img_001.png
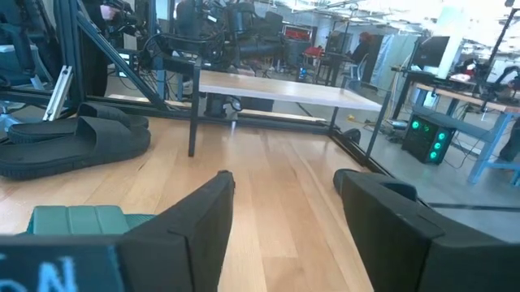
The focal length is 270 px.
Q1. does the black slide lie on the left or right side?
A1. Left

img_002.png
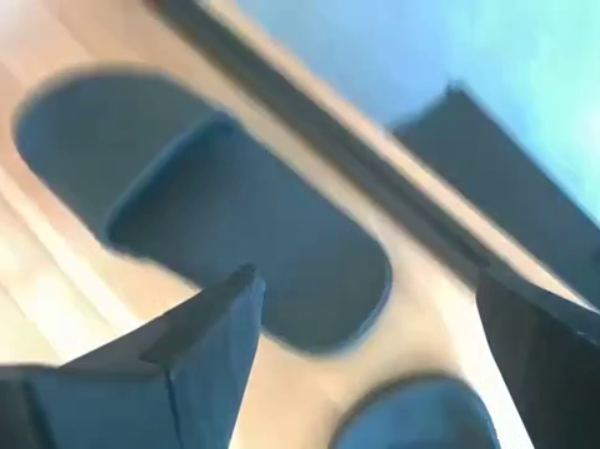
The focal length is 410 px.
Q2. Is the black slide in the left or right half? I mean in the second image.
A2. Left

